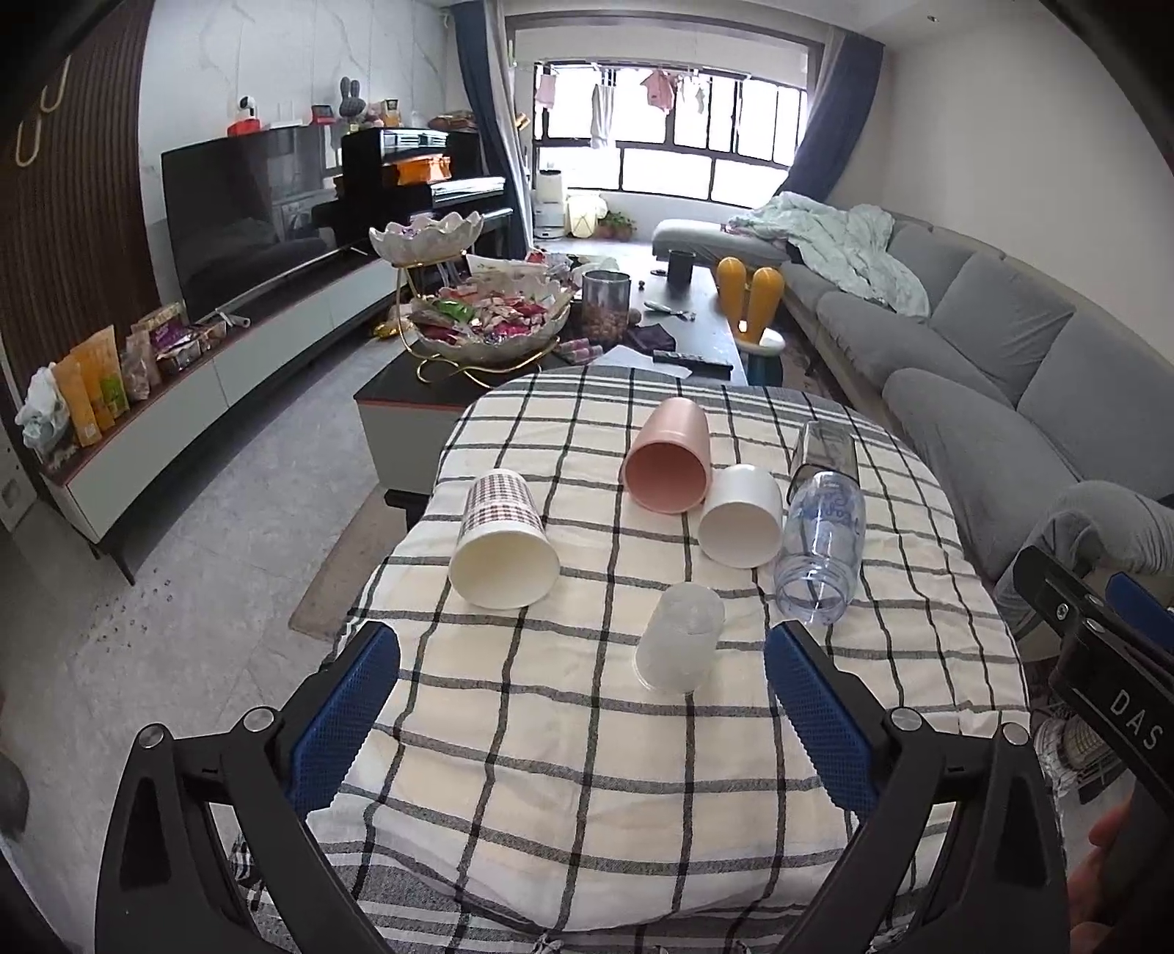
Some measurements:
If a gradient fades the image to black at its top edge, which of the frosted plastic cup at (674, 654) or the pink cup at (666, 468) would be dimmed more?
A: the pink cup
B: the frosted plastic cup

A

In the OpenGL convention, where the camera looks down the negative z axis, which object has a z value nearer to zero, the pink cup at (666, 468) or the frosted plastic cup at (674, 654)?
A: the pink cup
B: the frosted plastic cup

B

